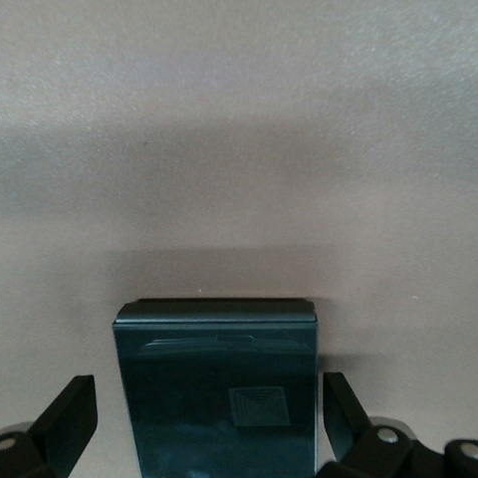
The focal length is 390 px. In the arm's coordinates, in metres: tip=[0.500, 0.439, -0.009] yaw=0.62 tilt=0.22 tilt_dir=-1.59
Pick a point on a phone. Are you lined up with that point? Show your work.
Phone: at (213, 388)
Where the gripper would land: (210, 380)
Gap right in the picture ≈ 0.007 m
Gap up in the picture ≈ 0.018 m (measured parallel to the ground, though from here the point appears below the landing spot)
Picture right, in the arm's axes = (cos(yaw), sin(yaw)) = (cos(0.62), sin(0.62)) = (0.814, 0.581)
Picture up, in the arm's axes = (-sin(yaw), cos(yaw)) = (-0.581, 0.814)
Move = gap right × picture right + gap up × picture up = 0.007 × (0.814, 0.581) + 0.018 × (-0.581, 0.814) = (-0.005, 0.019) m
New position = tip + move = (0.500, 0.439) + (-0.005, 0.019) = (0.495, 0.458) m
Distance to move = √((-0.005)² + 0.019²) = 0.01965 m
Lined up (within 0.02 m)? 0.01965 < 0.02, so yes
